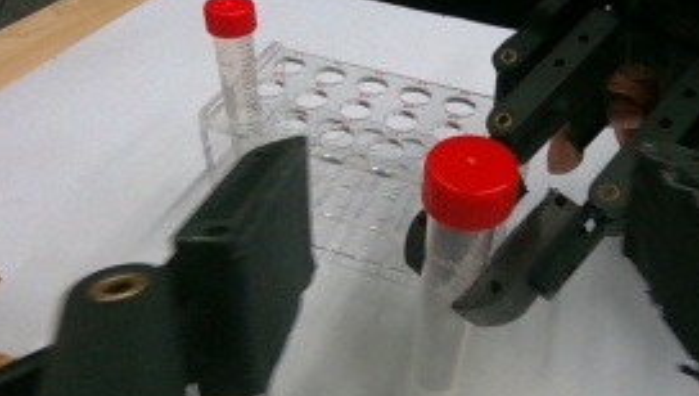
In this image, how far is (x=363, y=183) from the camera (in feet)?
0.875

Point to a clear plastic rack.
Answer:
(371, 124)

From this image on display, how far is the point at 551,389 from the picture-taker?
24.7 centimetres

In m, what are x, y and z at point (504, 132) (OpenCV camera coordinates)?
(0.046, -0.019, 0.159)

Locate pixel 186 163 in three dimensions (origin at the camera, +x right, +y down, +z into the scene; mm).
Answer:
(-98, -22, 353)

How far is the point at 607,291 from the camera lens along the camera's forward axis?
283mm

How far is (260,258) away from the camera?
0.257ft

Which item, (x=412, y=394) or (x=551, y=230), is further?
(x=412, y=394)

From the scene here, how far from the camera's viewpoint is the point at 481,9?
97.8cm

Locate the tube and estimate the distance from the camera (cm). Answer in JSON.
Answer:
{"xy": [458, 237], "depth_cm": 12.5}

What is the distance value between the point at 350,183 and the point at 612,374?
0.151 meters

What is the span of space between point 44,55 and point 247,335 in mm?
479

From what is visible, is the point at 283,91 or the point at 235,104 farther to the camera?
the point at 283,91

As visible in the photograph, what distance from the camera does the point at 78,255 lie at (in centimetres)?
30.2

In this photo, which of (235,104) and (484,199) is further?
(235,104)

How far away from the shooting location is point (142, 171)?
34.7cm

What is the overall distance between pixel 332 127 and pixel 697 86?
170 mm

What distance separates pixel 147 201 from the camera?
0.330 meters
